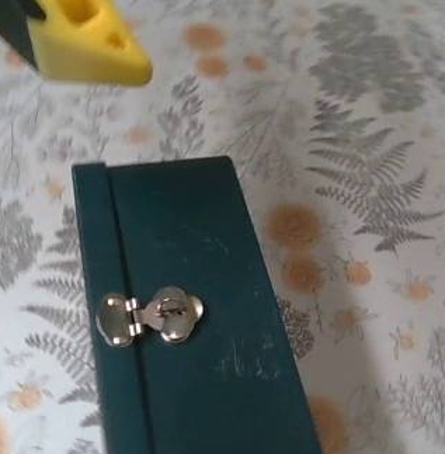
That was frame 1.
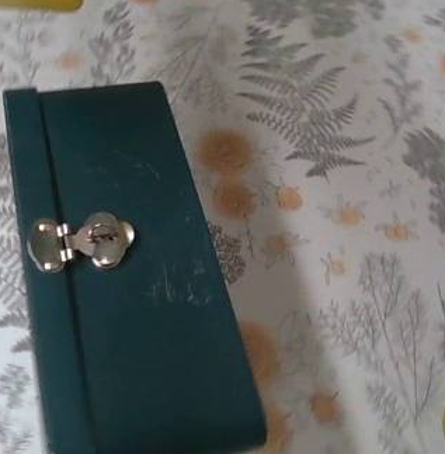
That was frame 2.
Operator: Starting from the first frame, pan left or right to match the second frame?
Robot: right
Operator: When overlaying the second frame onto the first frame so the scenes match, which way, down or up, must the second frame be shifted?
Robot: down
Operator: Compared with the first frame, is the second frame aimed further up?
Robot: no
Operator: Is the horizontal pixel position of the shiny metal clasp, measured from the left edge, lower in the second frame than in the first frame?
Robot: yes
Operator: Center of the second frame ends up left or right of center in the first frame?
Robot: right
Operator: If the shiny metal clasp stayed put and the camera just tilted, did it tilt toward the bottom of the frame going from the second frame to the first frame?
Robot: no
